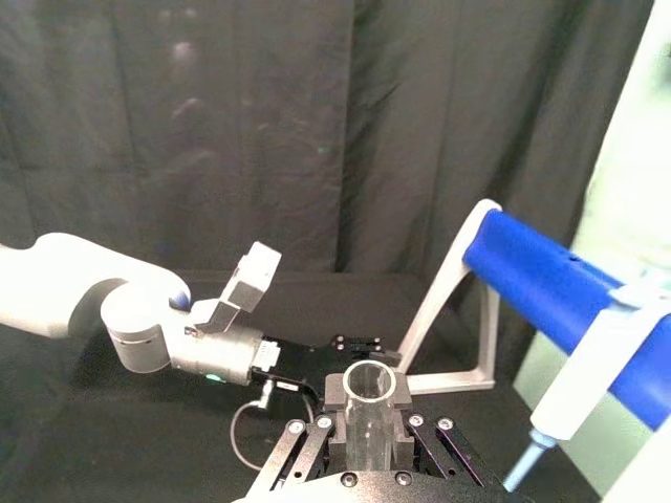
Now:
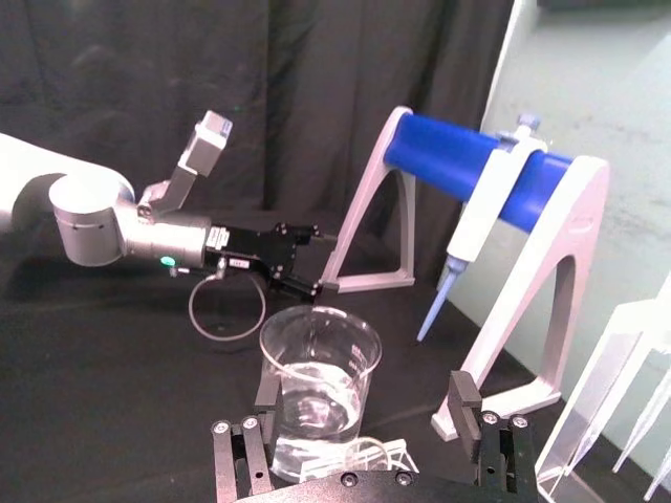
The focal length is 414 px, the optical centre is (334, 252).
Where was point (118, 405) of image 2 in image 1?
out of view
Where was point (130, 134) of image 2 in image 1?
[207, 198]
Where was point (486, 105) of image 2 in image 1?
[597, 165]
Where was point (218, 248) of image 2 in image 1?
[265, 369]
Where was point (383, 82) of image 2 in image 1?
[472, 142]
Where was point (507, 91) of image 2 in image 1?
[625, 152]
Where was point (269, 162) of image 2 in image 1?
[344, 225]
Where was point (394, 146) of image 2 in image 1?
[477, 247]
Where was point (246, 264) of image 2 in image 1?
[295, 387]
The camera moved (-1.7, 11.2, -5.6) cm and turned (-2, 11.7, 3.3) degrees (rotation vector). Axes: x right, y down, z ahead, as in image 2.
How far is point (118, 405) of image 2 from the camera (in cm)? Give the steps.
In image 1: out of view, so can't triangulate
Depth by eye ≈ 38.6 cm
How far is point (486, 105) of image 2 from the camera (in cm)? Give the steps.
In image 1: (597, 165)
Lens distortion: small
With the camera's turn undone = (597, 165) rotated by (2, -11.7, -3.3) degrees = (487, 148)
Parallax in y = 148 − 105 = 43 px
Pixels from centre = 148 − 252 = -104 px
Depth = (focal length × move down − pixels from centre × move ahead) ÷ parallax = (414 × 11.2 − (-104) × (-5.6)) ÷ 43 = (4636.8 − 582.4) ÷ 43 = 4054.4 ÷ 43 = 94.3 cm
